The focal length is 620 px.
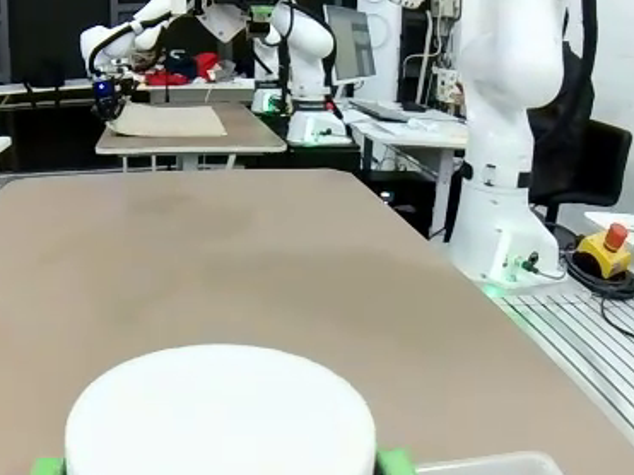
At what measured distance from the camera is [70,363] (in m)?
0.43

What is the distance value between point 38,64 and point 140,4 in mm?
897

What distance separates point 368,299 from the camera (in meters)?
0.58

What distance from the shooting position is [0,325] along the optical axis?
1.551 feet

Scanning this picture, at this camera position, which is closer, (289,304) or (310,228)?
(289,304)

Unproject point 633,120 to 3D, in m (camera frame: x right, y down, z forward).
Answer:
(1.758, -0.673, 3.091)

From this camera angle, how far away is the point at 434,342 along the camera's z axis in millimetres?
503

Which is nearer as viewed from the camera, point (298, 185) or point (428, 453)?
point (428, 453)

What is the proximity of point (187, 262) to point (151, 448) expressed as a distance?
55.4 centimetres

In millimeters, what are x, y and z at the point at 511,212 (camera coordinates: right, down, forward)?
(309, -43, 950)

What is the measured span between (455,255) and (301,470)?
0.94 metres

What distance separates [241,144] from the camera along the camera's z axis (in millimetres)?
1927

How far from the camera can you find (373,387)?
431 millimetres

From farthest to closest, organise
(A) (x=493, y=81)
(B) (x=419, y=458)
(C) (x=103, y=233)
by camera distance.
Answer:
1. (A) (x=493, y=81)
2. (C) (x=103, y=233)
3. (B) (x=419, y=458)

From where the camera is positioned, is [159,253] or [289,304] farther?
[159,253]

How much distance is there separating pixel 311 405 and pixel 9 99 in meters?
4.49

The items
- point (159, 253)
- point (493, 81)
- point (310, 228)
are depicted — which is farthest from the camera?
point (493, 81)

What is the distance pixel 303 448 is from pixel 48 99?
4491mm

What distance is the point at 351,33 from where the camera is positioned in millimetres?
2782

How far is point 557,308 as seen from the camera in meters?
0.93

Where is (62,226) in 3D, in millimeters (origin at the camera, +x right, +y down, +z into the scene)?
(-320, -18, 737)

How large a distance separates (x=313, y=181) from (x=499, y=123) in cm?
31.5

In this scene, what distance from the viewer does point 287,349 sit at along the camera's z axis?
47.3 cm
